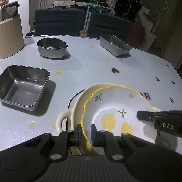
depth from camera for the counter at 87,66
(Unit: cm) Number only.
34.2
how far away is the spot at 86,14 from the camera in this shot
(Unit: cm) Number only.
66.6
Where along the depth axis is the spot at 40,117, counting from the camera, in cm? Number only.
20.5
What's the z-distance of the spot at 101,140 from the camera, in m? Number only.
0.095
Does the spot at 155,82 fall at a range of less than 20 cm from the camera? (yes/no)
no
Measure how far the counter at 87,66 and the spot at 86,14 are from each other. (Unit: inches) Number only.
24.3
